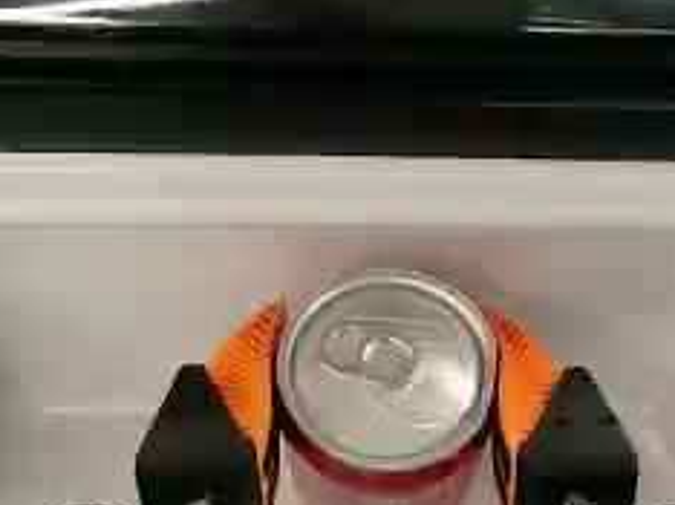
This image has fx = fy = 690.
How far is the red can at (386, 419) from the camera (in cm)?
15.8
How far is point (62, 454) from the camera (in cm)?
24.2
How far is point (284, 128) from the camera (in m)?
0.144
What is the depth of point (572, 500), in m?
0.125
